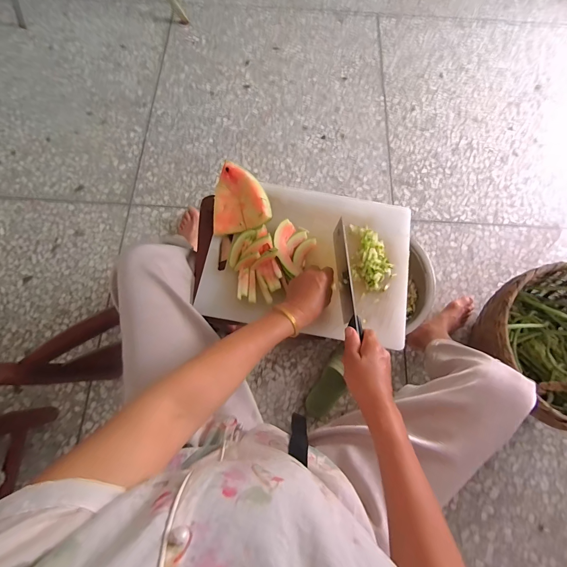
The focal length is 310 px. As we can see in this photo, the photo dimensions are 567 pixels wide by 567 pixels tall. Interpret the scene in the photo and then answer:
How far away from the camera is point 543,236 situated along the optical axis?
3.501 feet

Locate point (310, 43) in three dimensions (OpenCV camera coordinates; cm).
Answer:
(12.4, -108.4, 130.7)

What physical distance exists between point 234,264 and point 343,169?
2.477 ft

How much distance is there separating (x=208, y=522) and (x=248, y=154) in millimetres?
1132

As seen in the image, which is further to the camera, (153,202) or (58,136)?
(58,136)

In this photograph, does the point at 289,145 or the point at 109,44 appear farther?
the point at 109,44

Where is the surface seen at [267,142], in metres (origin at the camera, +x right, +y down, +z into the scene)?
(-0.062, -0.553, 1.159)

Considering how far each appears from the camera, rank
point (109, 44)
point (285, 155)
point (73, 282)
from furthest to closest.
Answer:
point (109, 44)
point (285, 155)
point (73, 282)

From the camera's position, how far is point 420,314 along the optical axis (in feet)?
2.92

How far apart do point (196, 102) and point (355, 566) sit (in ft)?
4.67

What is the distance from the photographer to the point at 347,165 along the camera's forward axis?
3.710 ft

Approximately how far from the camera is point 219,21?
1350 mm

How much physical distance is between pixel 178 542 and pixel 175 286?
408mm

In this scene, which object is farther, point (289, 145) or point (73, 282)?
point (289, 145)

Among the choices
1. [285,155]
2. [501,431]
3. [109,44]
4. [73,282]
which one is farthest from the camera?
[109,44]

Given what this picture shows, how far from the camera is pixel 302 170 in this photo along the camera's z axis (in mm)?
1127

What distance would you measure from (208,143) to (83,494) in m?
1.17

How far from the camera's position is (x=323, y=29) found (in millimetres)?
1333

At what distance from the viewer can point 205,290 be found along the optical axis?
22.90 inches

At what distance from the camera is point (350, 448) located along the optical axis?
523 mm

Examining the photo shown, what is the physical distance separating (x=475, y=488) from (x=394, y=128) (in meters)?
1.23

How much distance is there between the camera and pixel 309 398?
0.91 m

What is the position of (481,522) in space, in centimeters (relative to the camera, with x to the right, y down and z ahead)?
(53.7, 64.2, 85.3)
